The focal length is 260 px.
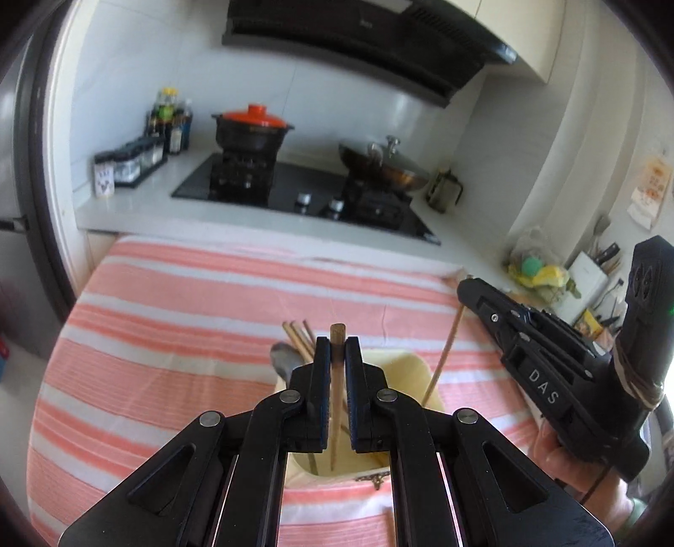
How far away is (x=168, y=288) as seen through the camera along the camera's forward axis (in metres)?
0.38

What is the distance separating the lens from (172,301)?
0.37m

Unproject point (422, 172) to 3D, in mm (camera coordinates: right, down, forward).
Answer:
(274, -332, 738)

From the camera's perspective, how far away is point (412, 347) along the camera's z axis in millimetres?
461

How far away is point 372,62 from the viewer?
0.68m

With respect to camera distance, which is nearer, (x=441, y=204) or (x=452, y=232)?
(x=452, y=232)

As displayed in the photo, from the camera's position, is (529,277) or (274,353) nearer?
(274,353)

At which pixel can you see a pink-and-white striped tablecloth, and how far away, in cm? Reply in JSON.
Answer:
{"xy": [169, 319], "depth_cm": 34.1}

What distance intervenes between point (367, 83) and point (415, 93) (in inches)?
8.26

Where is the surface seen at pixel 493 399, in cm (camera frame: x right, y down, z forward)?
(31.5, 24.1, 40.6)

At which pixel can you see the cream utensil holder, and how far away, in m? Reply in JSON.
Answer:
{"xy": [415, 373], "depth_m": 0.277}

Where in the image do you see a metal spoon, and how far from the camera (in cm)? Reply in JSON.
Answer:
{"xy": [287, 362], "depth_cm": 22.1}

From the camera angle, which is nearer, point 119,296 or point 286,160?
point 119,296

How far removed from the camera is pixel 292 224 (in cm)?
57.1

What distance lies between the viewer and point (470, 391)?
409mm

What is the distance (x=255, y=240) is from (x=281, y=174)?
15.01 inches

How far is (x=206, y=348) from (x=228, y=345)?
0.114ft

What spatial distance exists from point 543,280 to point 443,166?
710 millimetres

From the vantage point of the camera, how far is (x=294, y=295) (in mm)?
475

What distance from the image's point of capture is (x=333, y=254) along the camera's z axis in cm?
58.4
